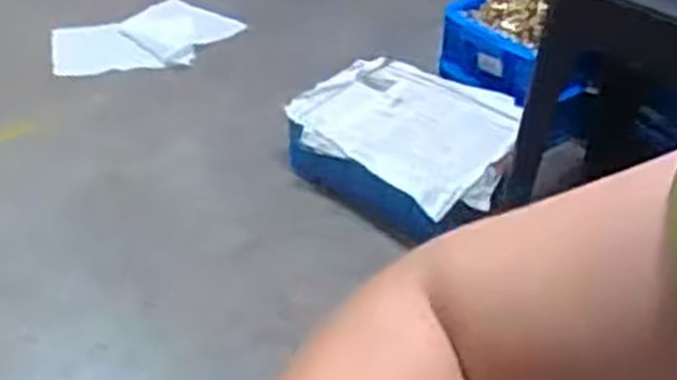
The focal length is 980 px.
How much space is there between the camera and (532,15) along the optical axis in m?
1.68

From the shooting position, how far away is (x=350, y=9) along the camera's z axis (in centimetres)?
216.9

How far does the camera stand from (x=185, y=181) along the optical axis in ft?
5.27

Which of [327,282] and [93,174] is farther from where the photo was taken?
[93,174]

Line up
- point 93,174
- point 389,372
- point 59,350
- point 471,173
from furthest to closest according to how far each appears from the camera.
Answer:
point 93,174 > point 471,173 > point 59,350 > point 389,372

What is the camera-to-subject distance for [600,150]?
5.371 feet

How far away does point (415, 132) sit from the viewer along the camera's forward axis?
1.59 metres

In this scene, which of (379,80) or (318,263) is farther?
(379,80)

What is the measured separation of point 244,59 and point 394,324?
173.5cm

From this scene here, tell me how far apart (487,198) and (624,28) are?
1.246 feet

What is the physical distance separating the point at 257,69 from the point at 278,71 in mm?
43

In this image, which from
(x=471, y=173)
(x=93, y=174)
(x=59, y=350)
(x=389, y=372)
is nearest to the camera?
(x=389, y=372)

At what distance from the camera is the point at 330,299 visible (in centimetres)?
144.7

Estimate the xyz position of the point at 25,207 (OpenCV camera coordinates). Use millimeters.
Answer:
(-512, 29, 1601)

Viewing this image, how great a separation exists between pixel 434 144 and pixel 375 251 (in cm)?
20.1

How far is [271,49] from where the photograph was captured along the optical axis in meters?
2.02

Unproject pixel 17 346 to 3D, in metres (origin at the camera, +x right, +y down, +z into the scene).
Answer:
(-0.448, 0.219, 1.365)

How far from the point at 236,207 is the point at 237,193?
0.04 meters

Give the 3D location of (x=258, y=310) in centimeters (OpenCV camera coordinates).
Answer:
(-11.6, 17.5, 141.4)

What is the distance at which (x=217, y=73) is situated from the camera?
1956 millimetres

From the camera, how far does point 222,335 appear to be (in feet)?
4.51

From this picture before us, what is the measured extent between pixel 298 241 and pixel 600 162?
1.759ft
